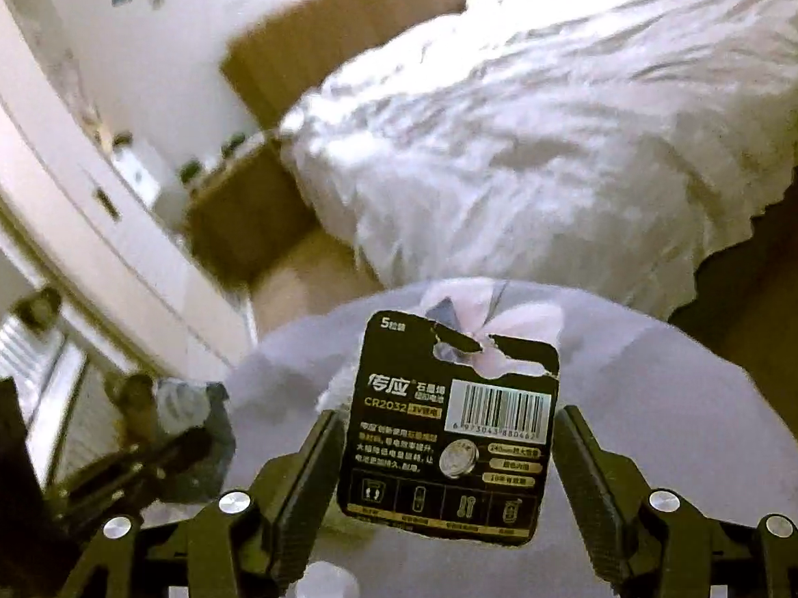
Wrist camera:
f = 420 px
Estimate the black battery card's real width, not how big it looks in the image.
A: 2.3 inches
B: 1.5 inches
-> A
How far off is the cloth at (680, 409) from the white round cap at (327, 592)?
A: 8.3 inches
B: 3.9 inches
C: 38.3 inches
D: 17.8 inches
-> A
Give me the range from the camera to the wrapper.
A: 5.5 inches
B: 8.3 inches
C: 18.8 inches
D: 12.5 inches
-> B
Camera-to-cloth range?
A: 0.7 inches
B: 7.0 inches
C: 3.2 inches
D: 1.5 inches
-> B
